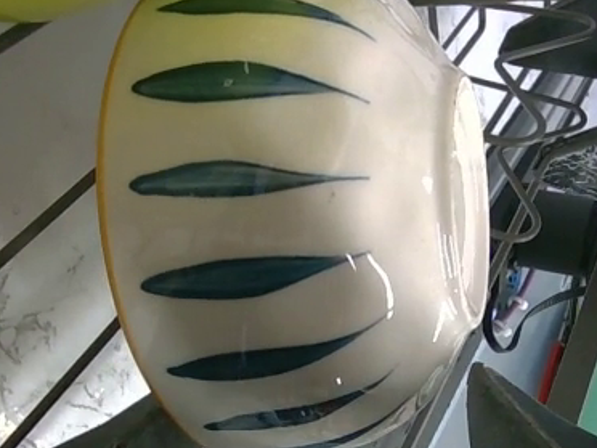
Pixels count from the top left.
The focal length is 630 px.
The sideways correction needed to align the end effector with the bowl near <294, 209> is 0.5 cm to the left.
The bowl near <294, 209> is at a depth of 9.0 cm.
